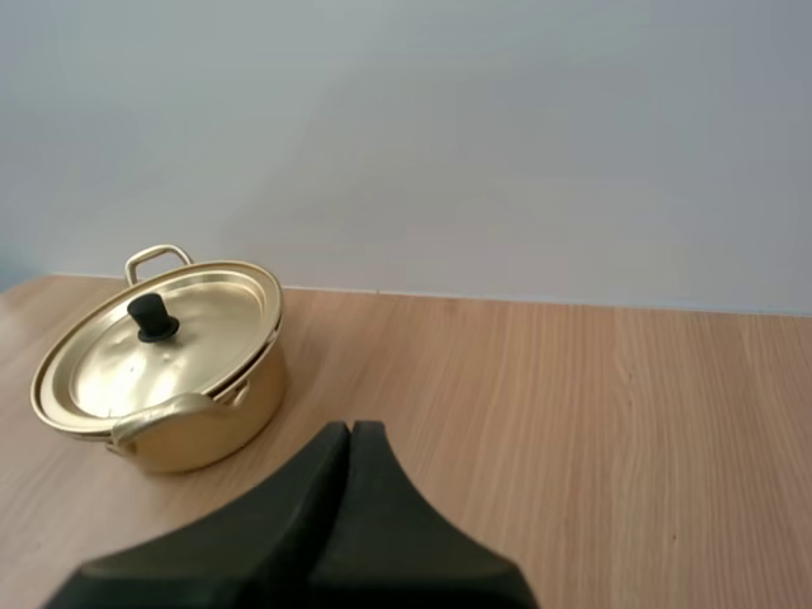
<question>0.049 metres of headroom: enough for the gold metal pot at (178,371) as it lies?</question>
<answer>no</answer>
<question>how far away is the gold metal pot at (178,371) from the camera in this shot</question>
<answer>0.304 metres</answer>
